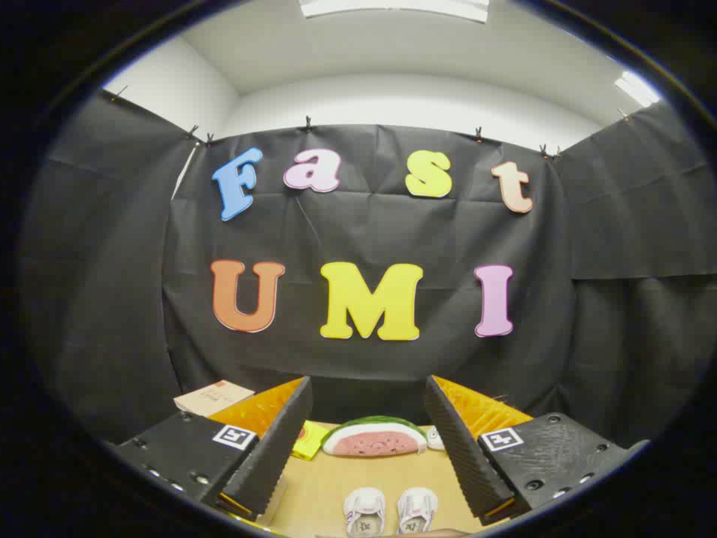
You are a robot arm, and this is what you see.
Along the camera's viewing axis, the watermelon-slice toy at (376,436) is 49 cm out.
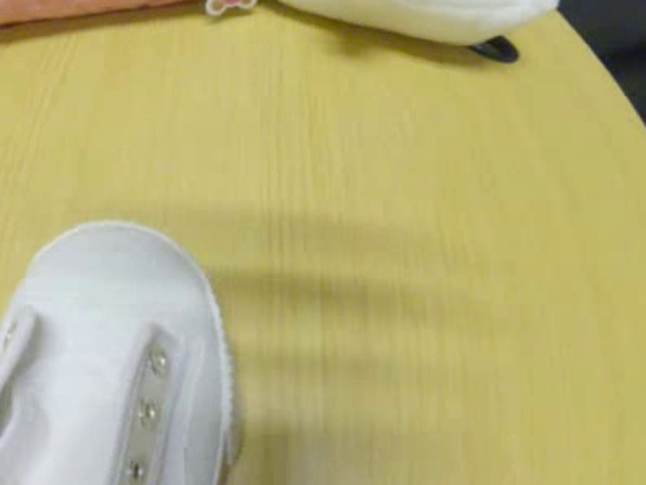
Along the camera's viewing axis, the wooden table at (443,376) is 22 cm out.
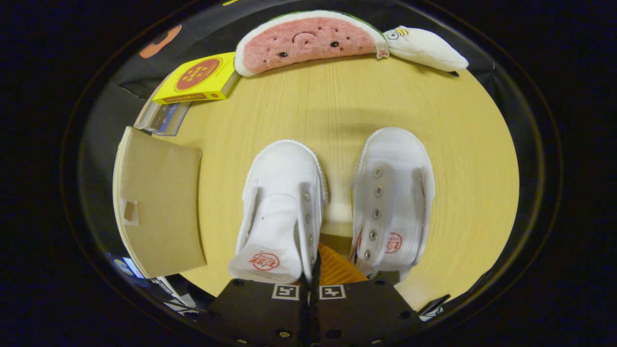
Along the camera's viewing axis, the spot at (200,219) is 21 cm out.
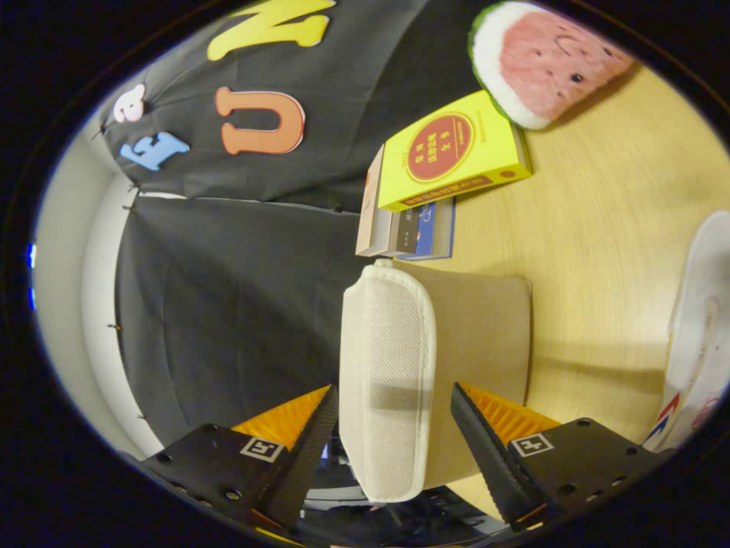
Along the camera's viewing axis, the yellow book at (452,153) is 28 cm out.
